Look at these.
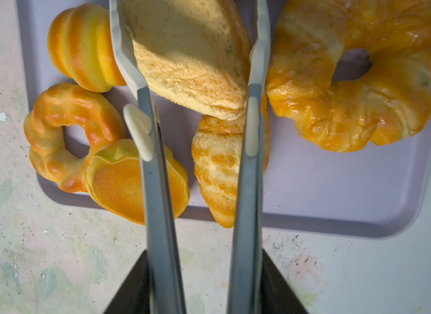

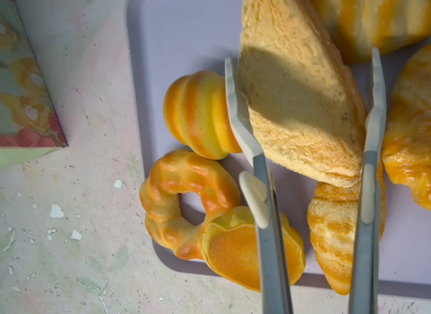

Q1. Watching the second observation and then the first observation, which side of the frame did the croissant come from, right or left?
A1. right

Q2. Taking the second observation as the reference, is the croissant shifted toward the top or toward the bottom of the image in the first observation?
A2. toward the top

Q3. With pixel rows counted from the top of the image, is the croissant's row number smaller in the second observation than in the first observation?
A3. no

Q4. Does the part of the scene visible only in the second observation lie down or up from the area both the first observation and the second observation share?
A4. up

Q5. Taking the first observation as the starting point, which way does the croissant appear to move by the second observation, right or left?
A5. right

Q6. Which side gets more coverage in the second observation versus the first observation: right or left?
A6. left

